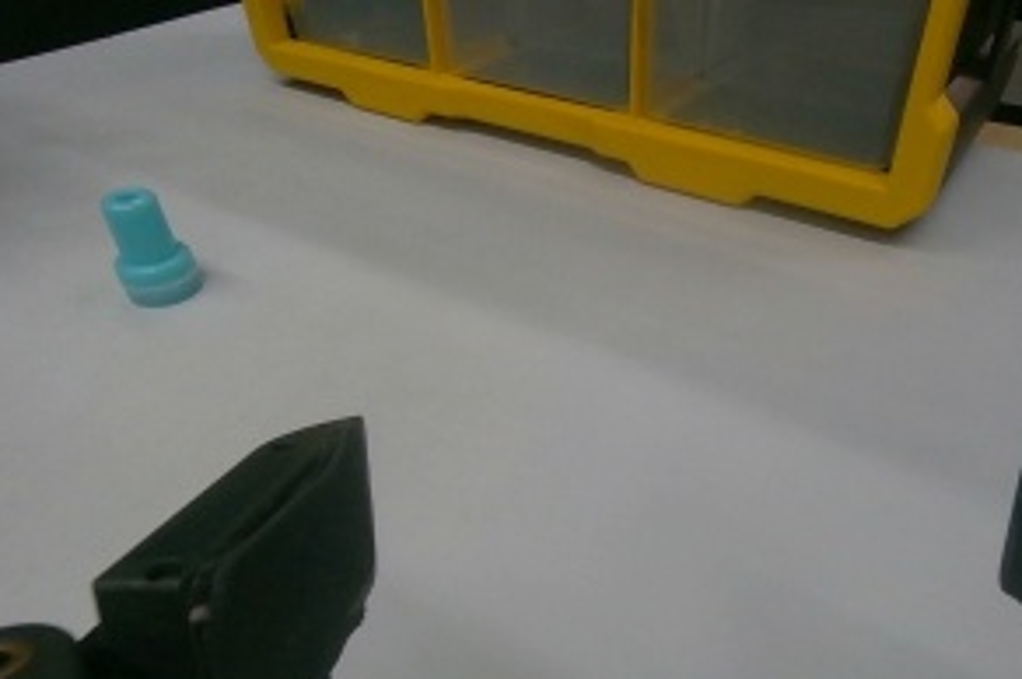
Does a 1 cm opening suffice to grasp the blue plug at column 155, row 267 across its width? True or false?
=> False.
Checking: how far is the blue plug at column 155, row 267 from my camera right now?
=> 27.1 cm.
